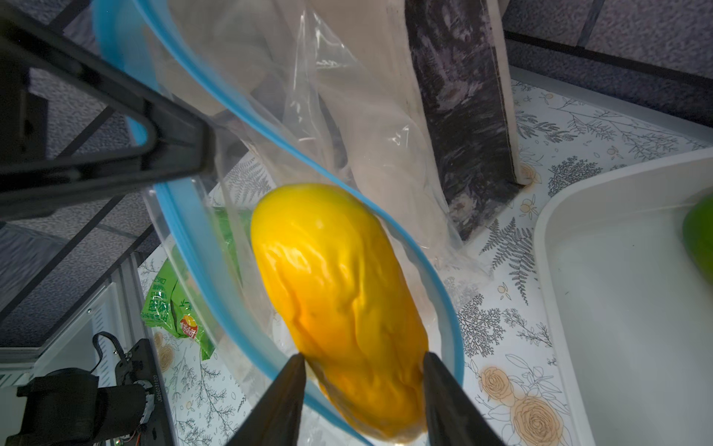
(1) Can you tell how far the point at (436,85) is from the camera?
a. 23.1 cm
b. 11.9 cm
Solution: a
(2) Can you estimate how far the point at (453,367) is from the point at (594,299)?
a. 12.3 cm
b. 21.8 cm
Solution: b
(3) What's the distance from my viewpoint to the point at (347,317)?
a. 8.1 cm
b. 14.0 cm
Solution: a
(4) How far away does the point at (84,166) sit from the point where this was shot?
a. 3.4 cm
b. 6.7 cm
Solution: b
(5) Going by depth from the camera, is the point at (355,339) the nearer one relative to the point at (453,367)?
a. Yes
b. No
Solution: a
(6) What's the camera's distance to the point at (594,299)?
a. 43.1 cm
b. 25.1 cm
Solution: b
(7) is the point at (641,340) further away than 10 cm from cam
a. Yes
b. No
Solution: a
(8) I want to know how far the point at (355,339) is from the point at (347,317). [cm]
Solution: 0.8 cm.
